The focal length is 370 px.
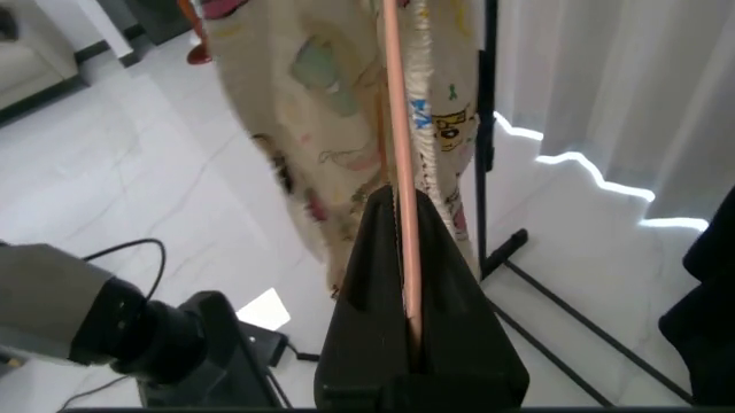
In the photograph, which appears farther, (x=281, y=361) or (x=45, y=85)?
(x=45, y=85)

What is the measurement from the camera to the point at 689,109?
918 mm

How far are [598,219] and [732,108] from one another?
420 mm

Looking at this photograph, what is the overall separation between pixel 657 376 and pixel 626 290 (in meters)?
0.221

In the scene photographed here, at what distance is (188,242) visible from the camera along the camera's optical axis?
4.851 feet

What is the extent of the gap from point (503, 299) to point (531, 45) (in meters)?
0.803

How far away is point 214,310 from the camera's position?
1.595ft

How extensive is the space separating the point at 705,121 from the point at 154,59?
307.0 cm

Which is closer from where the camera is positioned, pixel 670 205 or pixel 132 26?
pixel 670 205

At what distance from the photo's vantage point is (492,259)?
1.162m

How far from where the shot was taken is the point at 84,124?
2.335 m

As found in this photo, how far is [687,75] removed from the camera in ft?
2.857

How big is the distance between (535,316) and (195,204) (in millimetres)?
1378

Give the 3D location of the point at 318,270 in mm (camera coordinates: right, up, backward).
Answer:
(-158, -215, -1268)

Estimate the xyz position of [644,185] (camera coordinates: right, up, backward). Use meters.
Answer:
(0.859, 0.068, -1.124)

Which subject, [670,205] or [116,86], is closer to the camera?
[670,205]

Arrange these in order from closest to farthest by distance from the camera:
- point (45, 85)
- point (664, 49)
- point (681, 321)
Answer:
point (681, 321), point (664, 49), point (45, 85)

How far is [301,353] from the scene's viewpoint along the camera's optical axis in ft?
3.641

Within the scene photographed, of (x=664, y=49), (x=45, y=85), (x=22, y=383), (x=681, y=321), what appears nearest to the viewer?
(x=681, y=321)

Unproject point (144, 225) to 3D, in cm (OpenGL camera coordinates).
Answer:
(-96.4, -7.9, -160.6)

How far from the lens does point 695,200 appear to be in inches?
40.03

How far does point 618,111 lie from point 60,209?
2.435 metres

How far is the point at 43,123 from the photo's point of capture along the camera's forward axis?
2.511 meters
